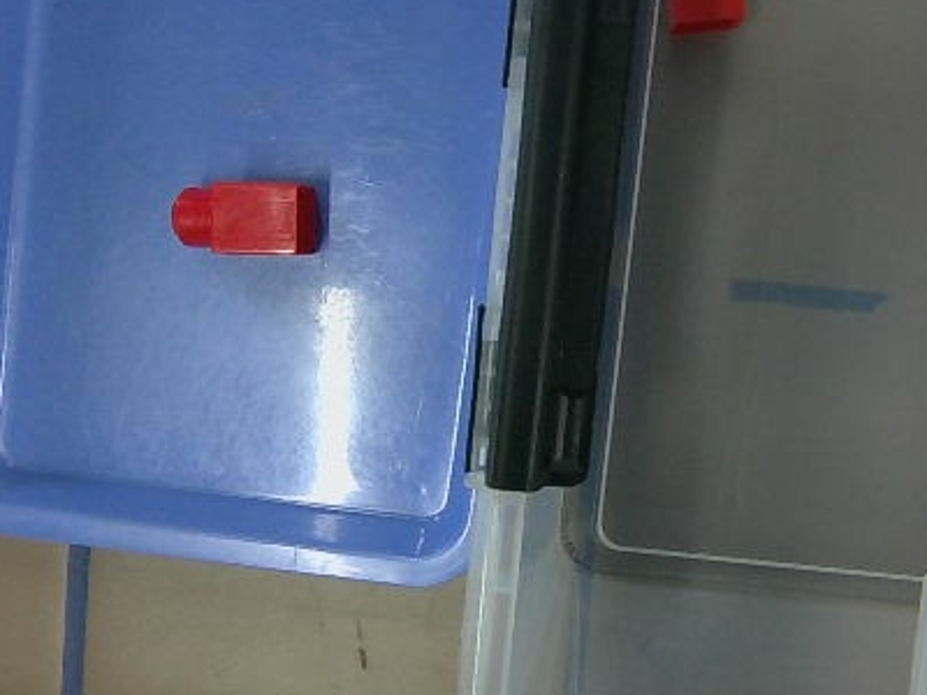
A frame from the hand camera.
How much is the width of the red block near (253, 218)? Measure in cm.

3.0

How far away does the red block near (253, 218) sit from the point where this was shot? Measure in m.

0.463

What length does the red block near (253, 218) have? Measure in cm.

6.1

